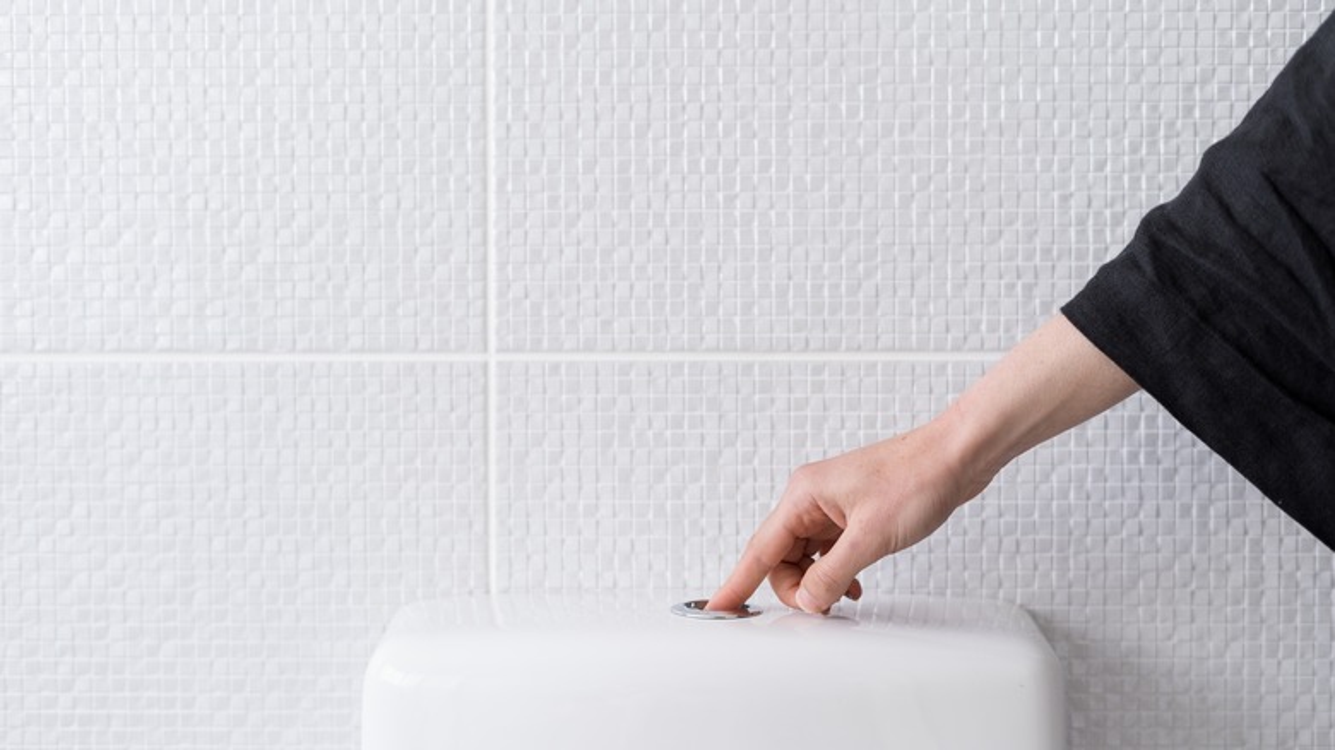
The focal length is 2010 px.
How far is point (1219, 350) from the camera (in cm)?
99.4
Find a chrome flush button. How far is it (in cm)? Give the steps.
Pixel: (709, 613)
Edges: (673, 608), (759, 613)
Apparent size = √((759 - 673)² + (613 - 608)²) = 86 px
True size ≈ 4.7 cm
Depth = focal length × true size / apparent size = 2010 × 4.7 / 86 = 109.8 cm
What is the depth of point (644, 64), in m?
1.150
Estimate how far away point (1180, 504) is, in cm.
115.6
